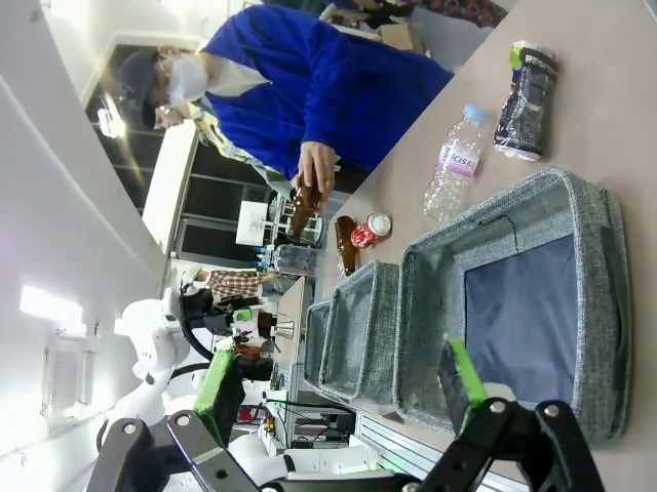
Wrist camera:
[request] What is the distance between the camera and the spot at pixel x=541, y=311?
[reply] 0.33 m
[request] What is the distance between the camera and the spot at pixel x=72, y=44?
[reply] 2.67 m
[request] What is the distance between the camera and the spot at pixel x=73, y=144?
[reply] 2.31 m
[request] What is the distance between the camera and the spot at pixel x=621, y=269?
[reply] 0.23 m
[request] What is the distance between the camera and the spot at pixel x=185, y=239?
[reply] 5.01 m
